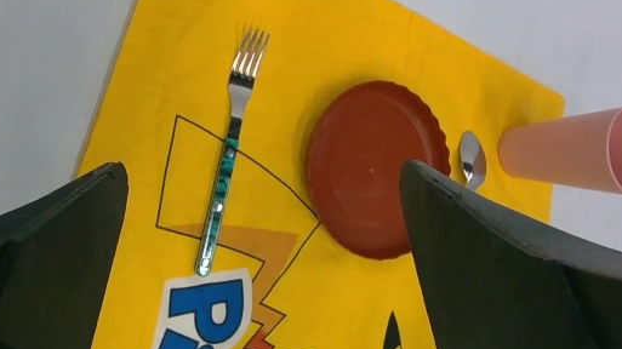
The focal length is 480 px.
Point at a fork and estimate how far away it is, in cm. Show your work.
Position in the image: (245, 67)
Opposite edges: (195, 270), (256, 30)
Span in pixels = √((256 − 195)² + (270 − 30)²) = 248 px
Real span ≈ 21.6 cm
Depth = focal length × real span / span in pixels = 480 × 21.6 / 248 = 41.8 cm
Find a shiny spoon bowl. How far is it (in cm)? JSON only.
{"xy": [472, 152], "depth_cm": 53.5}
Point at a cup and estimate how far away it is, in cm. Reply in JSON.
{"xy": [589, 152], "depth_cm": 46.1}
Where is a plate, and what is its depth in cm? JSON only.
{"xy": [377, 125], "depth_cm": 48.2}
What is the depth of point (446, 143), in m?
0.522
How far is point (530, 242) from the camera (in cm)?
8.3
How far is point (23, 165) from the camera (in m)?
0.344
